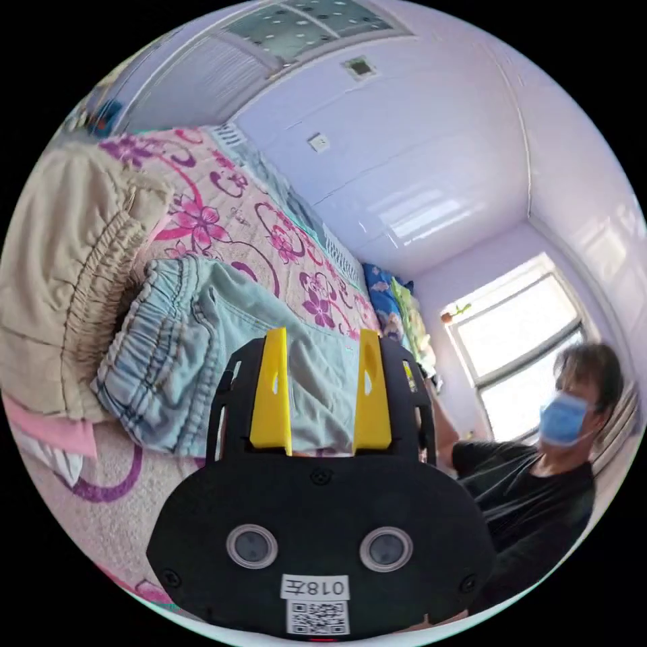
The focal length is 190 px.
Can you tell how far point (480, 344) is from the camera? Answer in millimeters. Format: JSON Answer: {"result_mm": 1359}
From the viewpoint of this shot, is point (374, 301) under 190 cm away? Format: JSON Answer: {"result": true}
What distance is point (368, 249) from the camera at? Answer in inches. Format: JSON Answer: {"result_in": 61.6}
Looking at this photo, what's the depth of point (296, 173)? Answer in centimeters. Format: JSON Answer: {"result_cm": 97.4}
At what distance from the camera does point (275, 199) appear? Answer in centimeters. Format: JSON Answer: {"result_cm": 68.2}
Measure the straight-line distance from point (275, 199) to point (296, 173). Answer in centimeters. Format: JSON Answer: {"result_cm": 53.8}
